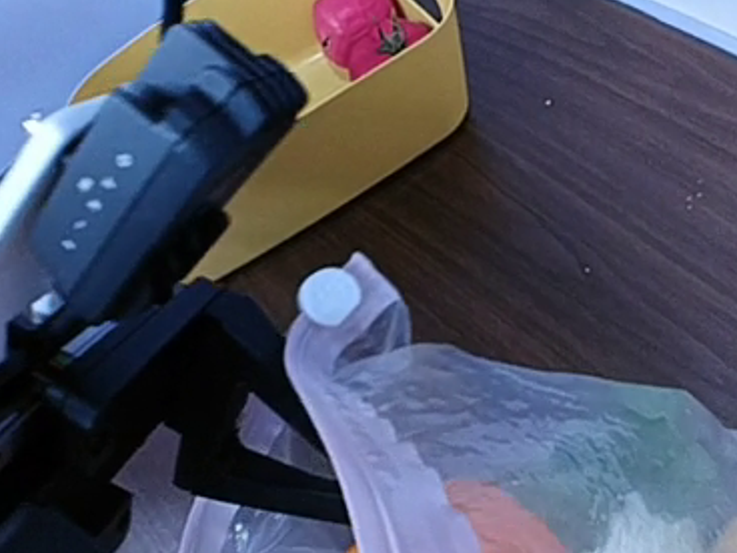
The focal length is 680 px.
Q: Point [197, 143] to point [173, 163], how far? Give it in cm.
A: About 0.5 centimeters apart.
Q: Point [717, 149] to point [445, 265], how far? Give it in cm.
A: About 22.1 centimeters apart.
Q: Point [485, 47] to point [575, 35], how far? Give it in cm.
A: About 7.9 centimeters apart.
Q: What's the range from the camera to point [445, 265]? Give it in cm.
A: Close to 47.2 centimeters.
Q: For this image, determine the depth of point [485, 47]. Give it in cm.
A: 56.4 centimeters.
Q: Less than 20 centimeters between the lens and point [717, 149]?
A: No
